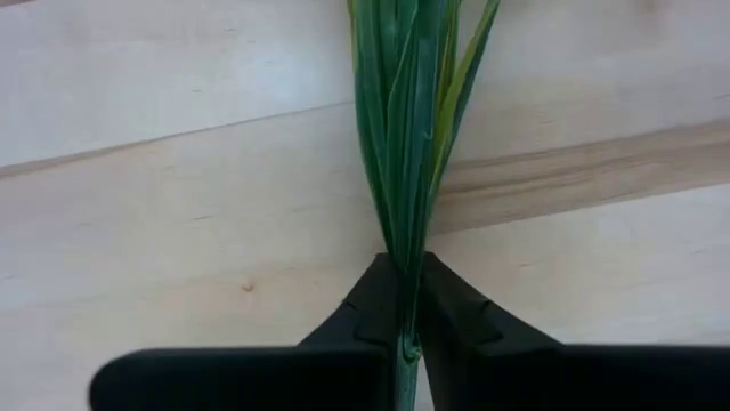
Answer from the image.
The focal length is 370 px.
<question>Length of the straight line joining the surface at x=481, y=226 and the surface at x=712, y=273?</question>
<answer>2.9 inches</answer>
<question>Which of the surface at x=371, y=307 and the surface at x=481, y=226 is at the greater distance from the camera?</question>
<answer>The farther one is the surface at x=481, y=226.</answer>
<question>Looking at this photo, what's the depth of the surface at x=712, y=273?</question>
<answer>It's 4.5 inches away.</answer>
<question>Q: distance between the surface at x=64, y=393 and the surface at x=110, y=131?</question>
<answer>Straight line: 3.5 inches.</answer>
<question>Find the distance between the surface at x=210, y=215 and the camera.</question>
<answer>4.5 inches, roughly.</answer>
